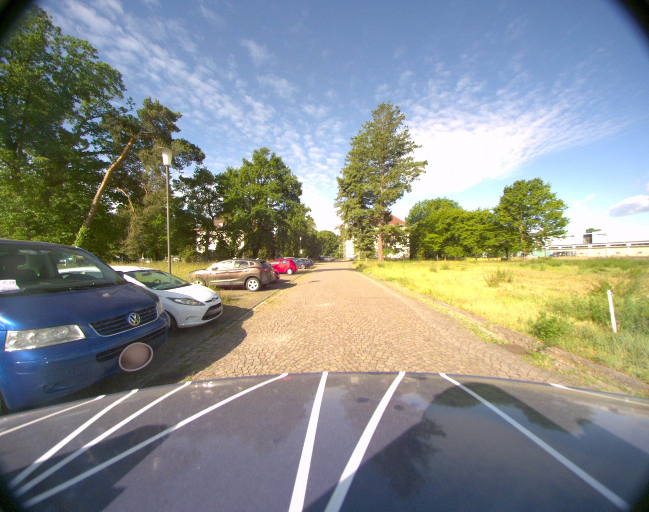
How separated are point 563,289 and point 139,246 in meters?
35.3

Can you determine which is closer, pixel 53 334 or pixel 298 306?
pixel 53 334

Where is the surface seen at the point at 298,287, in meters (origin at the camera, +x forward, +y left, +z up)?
(13.11, 1.57, -1.64)

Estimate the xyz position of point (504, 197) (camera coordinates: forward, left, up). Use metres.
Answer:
(33.11, -25.99, 8.93)

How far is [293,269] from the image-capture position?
21262mm

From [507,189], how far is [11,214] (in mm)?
56536

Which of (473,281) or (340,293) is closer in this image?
(340,293)

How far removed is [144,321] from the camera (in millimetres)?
3205

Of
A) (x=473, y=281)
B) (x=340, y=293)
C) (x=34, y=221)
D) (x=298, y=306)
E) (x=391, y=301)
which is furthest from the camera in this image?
(x=34, y=221)

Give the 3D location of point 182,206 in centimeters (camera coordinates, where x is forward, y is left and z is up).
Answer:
(3756, 2362, 859)

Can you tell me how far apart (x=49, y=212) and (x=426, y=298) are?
37949 mm

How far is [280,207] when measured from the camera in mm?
48967

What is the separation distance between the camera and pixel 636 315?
12.8 ft

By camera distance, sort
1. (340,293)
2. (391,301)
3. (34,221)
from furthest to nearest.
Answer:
(34,221)
(340,293)
(391,301)

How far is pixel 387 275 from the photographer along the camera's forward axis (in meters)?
17.4

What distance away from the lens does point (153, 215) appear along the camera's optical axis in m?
27.8

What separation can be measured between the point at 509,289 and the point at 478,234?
113 feet

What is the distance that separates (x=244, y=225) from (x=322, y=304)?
121 feet

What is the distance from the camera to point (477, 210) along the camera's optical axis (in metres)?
42.2

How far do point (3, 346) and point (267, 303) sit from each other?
701 cm

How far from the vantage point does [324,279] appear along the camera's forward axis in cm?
1631

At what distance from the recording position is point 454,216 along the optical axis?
145 feet

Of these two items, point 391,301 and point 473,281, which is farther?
point 473,281
